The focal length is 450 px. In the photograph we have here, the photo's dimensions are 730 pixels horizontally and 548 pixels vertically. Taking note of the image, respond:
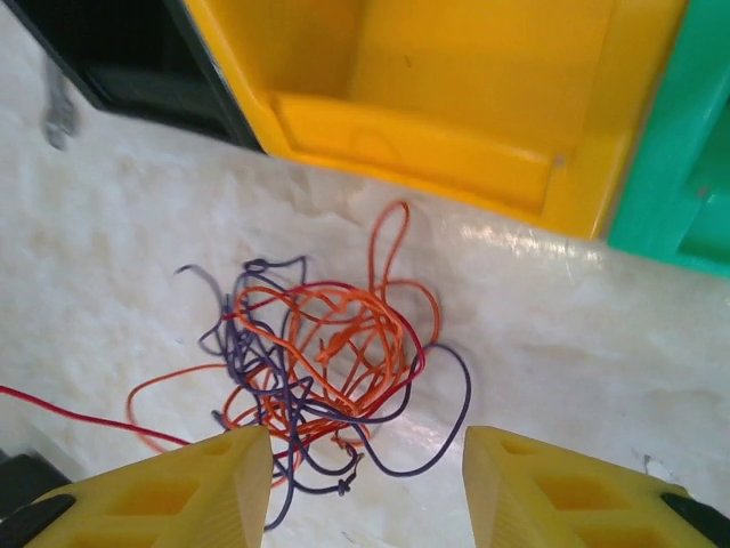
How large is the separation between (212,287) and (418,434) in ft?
0.426

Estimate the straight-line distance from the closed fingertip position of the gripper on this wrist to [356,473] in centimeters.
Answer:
11.8

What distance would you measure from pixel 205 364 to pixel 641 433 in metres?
0.203

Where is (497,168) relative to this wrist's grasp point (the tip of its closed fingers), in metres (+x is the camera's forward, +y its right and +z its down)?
(0.026, 0.035, -0.065)

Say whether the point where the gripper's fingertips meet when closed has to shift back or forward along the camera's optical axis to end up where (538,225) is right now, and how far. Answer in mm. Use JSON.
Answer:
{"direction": "forward", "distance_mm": 31}

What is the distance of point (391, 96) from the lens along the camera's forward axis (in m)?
0.174

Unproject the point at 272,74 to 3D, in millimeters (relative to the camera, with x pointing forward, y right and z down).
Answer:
(148, -31, -67)

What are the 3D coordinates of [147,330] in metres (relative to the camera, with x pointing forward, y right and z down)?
(0.267, -0.130, 0.031)

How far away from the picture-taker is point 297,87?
15.9 cm

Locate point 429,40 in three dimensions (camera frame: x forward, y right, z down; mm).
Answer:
(165, 24, -88)

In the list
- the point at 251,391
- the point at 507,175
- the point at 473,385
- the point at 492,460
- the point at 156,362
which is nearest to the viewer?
the point at 492,460

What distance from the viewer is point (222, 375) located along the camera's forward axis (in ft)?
0.781

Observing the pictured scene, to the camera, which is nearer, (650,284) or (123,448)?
(650,284)

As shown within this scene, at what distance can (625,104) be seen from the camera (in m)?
0.085

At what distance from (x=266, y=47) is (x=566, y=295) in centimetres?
12.8

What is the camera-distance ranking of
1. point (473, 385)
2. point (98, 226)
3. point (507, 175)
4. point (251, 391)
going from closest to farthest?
point (507, 175) → point (473, 385) → point (251, 391) → point (98, 226)

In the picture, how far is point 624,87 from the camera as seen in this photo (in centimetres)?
8.3

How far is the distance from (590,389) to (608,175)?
0.270 feet

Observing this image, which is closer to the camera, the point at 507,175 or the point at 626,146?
the point at 626,146

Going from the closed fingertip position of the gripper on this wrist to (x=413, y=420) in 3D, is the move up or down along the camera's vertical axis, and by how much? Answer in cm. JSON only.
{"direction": "down", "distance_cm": 2.3}

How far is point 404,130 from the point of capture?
128 millimetres

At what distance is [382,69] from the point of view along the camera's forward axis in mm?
175

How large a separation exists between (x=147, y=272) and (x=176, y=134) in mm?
82

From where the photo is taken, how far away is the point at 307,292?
0.204 m

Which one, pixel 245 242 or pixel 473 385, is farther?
pixel 245 242

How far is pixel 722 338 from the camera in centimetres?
13.2

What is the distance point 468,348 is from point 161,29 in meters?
0.221
